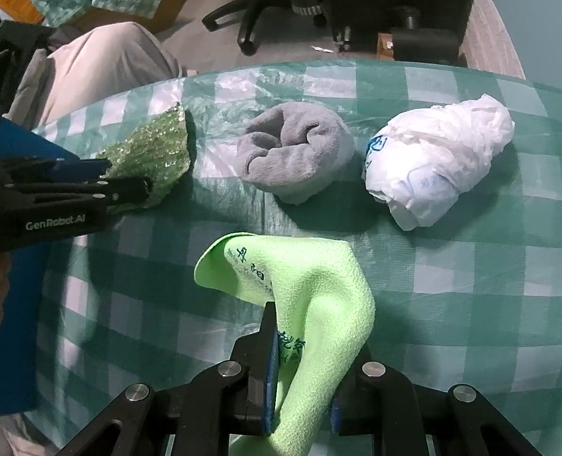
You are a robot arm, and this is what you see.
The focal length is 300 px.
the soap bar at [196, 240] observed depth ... Not in frame.
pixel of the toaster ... Not in view.
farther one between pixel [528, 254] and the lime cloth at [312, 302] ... Pixel [528, 254].
